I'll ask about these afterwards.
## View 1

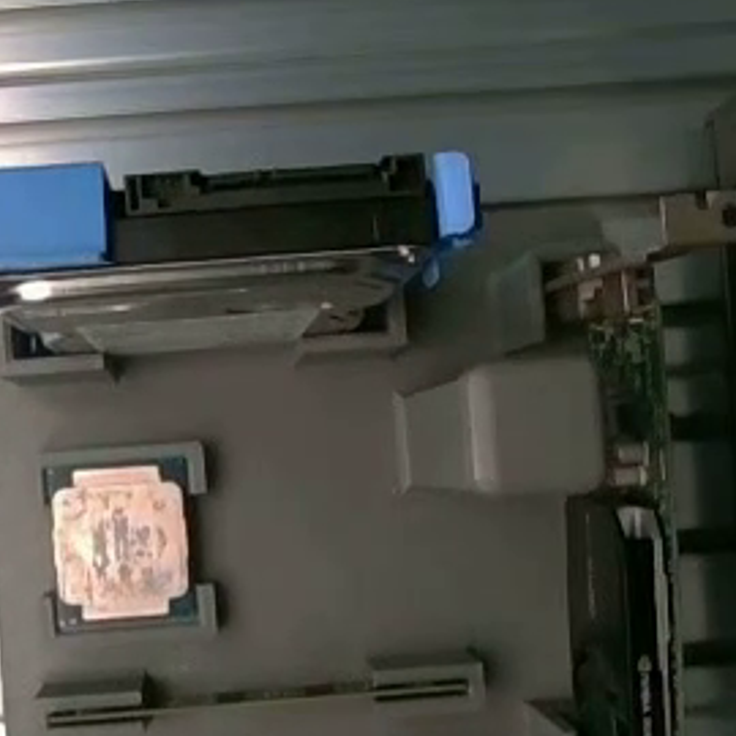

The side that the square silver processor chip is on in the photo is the left.
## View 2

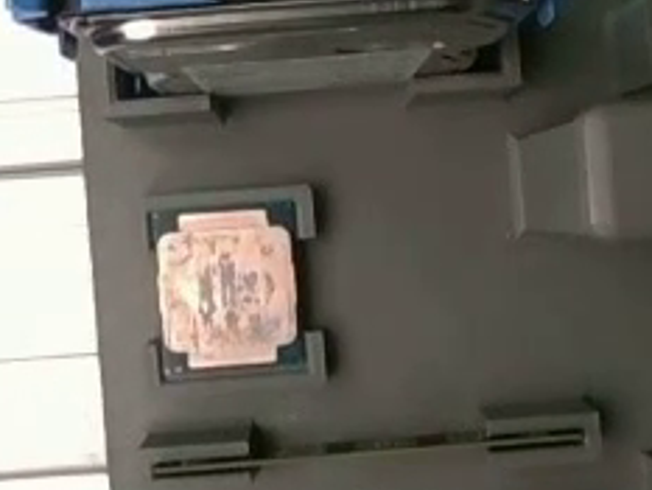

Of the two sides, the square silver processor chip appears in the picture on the left.
